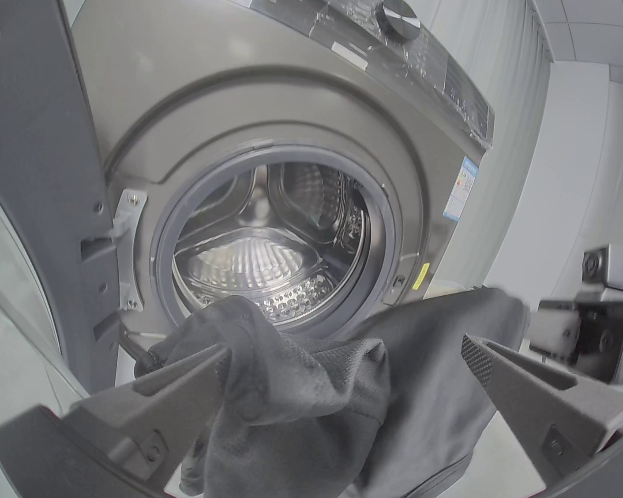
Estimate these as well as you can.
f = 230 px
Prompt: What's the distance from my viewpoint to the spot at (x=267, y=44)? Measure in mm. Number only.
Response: 159

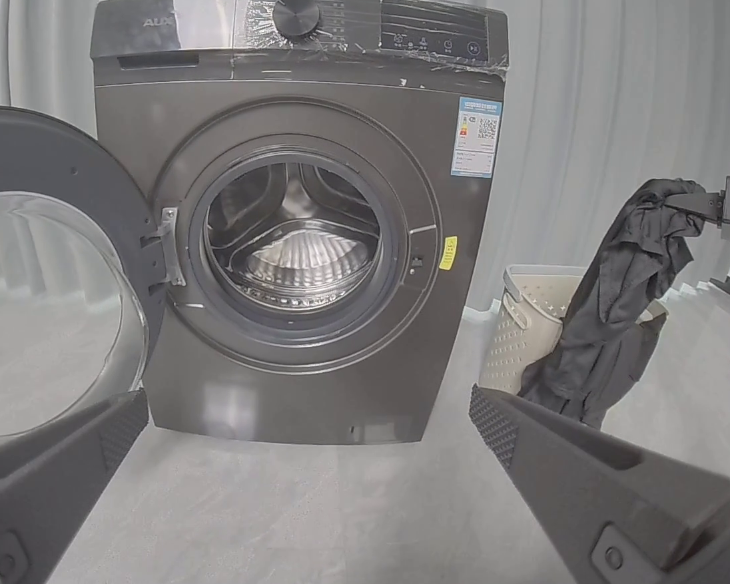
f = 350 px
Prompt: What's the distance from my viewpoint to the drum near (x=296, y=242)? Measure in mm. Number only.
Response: 808

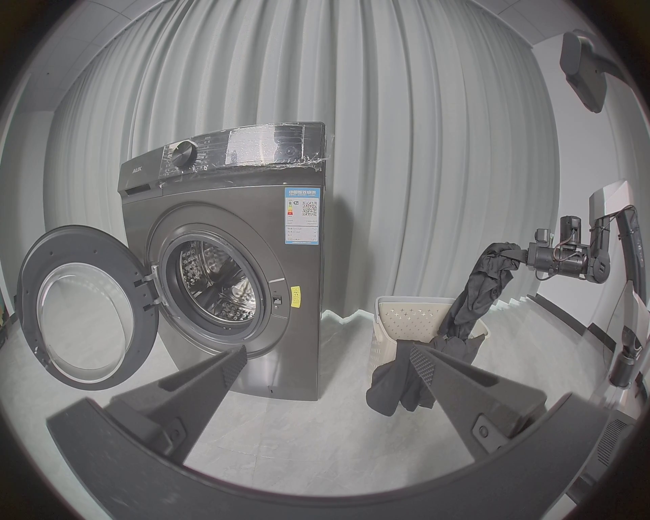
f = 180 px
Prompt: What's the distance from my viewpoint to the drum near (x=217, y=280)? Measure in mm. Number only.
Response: 731

